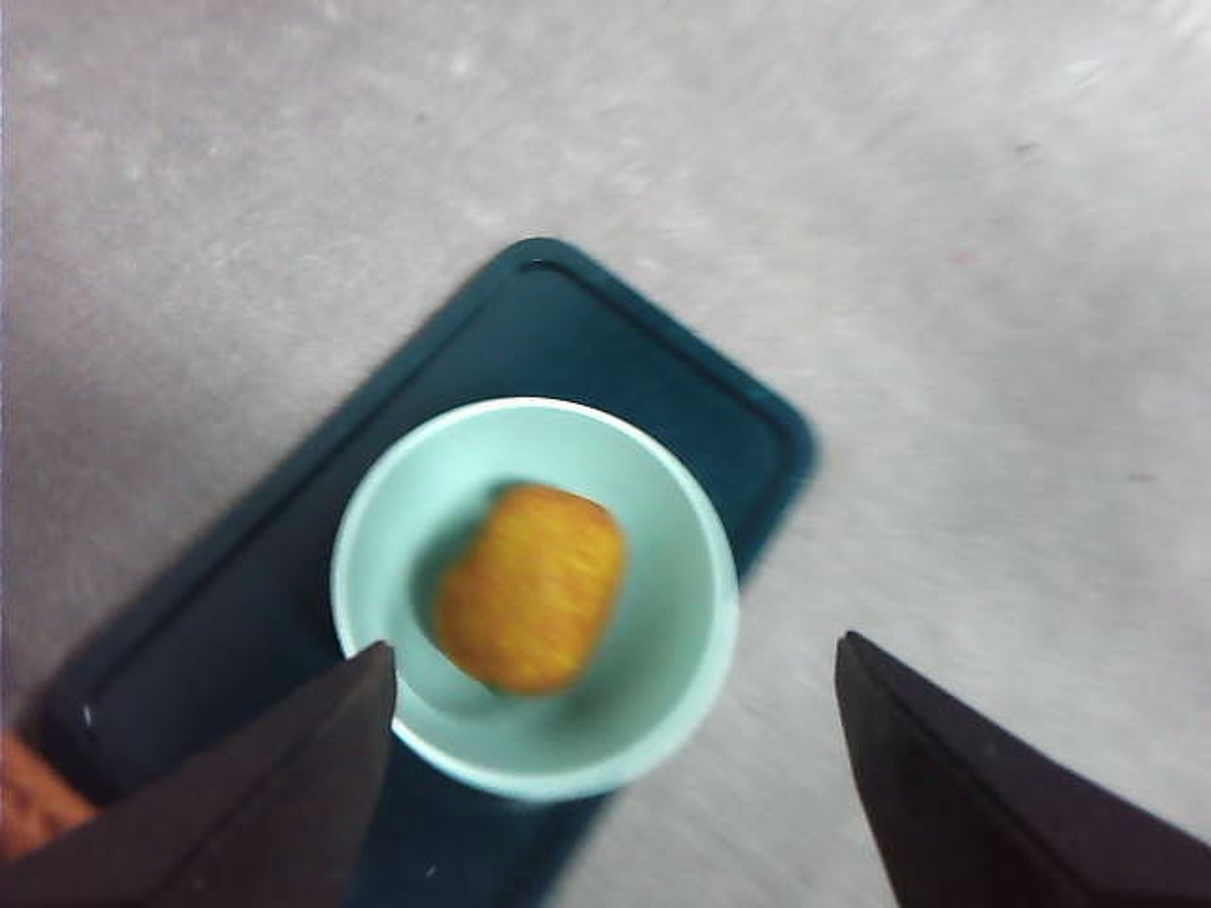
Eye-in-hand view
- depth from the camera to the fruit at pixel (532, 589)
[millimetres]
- Estimated at 274 millimetres.
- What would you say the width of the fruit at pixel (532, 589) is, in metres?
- Just about 0.053 metres.
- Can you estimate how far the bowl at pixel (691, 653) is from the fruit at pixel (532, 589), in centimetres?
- About 5.5 centimetres.
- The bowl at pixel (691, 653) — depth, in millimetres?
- Looks like 275 millimetres.
